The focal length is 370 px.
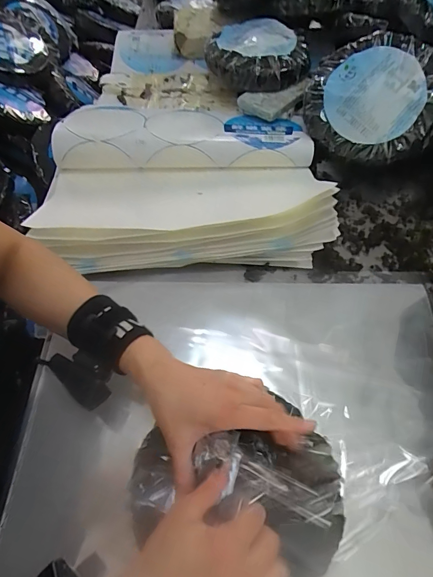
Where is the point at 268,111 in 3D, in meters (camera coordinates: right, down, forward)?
(0.093, -0.314, 0.653)

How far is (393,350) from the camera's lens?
45.4 centimetres

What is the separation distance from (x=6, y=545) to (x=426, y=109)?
79.8cm

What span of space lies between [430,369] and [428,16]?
1.916 feet

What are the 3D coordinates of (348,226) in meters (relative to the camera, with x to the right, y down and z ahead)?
(0.210, -0.099, 0.588)

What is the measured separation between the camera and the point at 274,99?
66.1 centimetres

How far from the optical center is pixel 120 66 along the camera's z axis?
770 mm

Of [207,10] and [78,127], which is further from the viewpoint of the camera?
[207,10]

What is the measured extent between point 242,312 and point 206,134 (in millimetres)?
319

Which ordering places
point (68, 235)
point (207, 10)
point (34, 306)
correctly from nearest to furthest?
point (34, 306) → point (68, 235) → point (207, 10)

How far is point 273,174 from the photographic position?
621mm

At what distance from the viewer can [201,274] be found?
0.535 m

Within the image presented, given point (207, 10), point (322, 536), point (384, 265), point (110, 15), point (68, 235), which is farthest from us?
point (110, 15)

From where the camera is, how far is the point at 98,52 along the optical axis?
3.720 ft

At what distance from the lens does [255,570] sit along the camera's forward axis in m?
0.287

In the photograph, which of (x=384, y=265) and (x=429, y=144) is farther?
(x=429, y=144)

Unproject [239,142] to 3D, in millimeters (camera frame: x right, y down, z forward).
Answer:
(38, -241, 610)

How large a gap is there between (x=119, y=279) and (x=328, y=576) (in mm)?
425

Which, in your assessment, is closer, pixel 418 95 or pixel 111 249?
pixel 111 249

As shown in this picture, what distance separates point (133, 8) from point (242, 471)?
150.1 cm

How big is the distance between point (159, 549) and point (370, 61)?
693 millimetres

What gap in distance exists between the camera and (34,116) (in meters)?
0.825

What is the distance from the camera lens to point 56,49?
3.070ft
